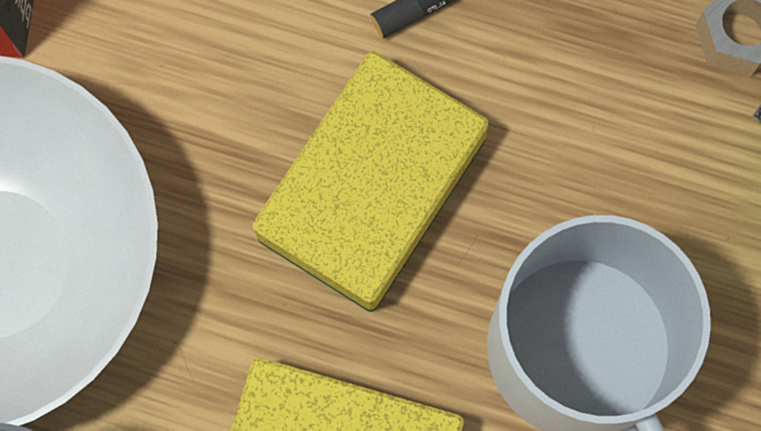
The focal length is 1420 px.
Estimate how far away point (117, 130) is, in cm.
65.7
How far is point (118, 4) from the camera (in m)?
0.731
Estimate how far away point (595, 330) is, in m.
0.684
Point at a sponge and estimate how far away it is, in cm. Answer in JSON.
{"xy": [371, 180], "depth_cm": 67.6}
